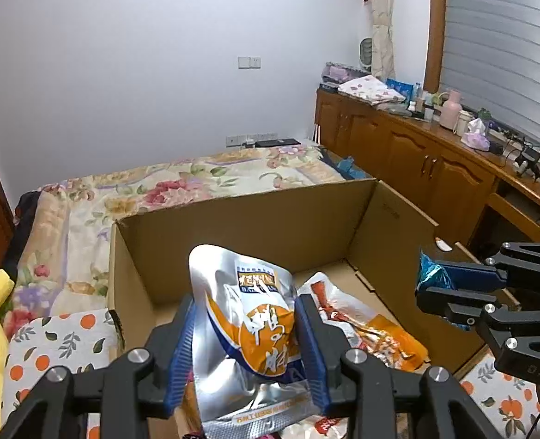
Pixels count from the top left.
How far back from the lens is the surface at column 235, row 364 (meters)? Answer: 0.10 m.
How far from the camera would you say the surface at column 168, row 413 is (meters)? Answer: 0.06 m.
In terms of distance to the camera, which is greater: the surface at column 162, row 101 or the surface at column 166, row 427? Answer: The surface at column 162, row 101.
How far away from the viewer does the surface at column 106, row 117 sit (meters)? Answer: 1.56 m.
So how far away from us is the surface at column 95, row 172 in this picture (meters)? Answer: 1.72 m.
